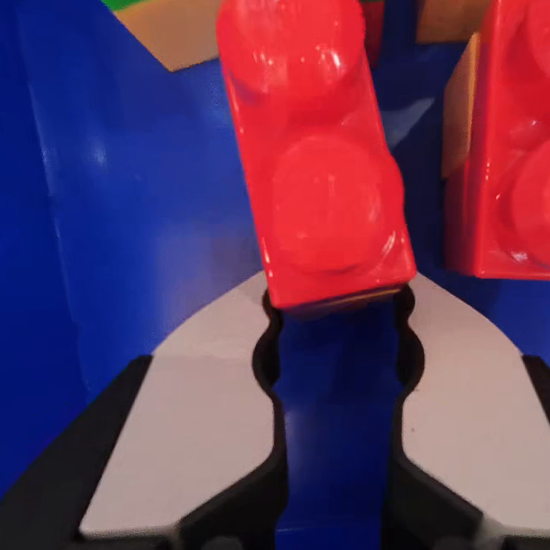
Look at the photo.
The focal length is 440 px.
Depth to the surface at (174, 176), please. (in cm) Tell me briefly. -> Looks like 16.8 cm.
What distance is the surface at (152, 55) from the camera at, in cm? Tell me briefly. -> It's 16.9 cm away.
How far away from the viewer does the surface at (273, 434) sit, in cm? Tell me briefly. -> About 7.4 cm.
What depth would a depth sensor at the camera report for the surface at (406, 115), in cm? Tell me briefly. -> 15.3 cm, roughly.
